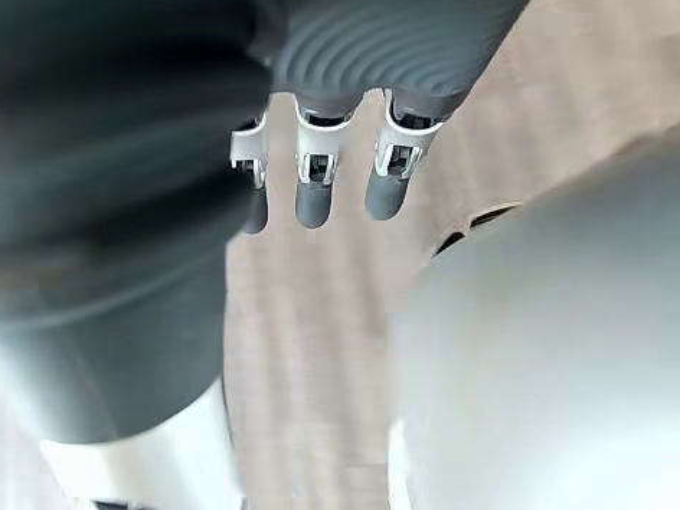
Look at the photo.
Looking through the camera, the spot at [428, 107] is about 13 cm away.
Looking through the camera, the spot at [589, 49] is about 62 cm away.
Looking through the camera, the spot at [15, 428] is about 94 cm away.
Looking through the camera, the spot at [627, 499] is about 14 cm away.
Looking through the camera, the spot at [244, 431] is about 71 cm away.
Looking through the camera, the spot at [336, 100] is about 11 cm away.
